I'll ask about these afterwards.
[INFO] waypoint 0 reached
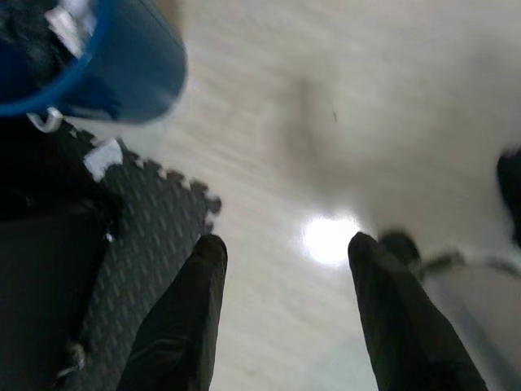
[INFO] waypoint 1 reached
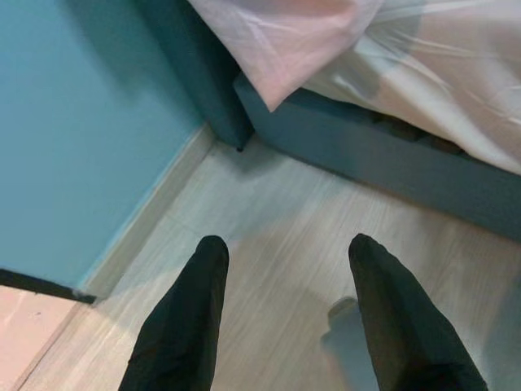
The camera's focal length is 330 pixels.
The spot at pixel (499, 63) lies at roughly 28.3 centimeters from the camera.
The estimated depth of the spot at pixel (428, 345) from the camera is 6.3 centimeters.
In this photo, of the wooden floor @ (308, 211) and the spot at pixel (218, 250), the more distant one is the wooden floor @ (308, 211).
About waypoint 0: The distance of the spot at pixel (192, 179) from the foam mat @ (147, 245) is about 14.6 centimeters.
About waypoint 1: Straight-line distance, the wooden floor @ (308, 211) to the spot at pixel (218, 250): 56.2 centimeters.
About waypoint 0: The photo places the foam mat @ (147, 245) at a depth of 61.0 centimeters.
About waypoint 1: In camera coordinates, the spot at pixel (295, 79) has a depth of 32.2 centimeters.
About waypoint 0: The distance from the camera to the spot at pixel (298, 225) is 59.4 centimeters.
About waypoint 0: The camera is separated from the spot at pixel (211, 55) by 59.2 centimeters.
